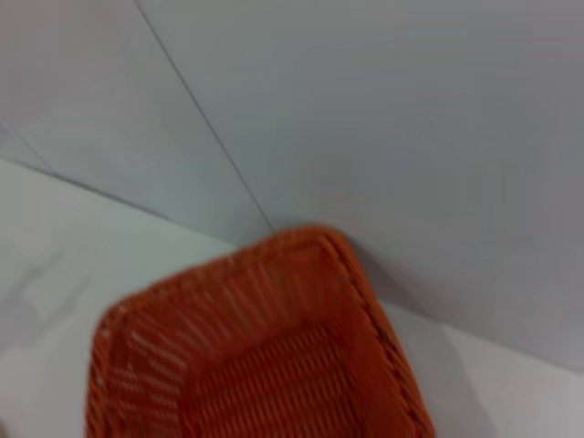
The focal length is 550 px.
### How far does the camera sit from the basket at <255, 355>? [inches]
Maybe 17.8 inches.

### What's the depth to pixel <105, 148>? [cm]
Maybe 52.6 centimetres.

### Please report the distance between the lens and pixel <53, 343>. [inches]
It's 21.4 inches away.

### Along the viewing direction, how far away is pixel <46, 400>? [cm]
Approximately 50.2 centimetres.

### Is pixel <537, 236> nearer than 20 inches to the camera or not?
Yep

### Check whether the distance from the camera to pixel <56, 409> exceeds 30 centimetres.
Yep

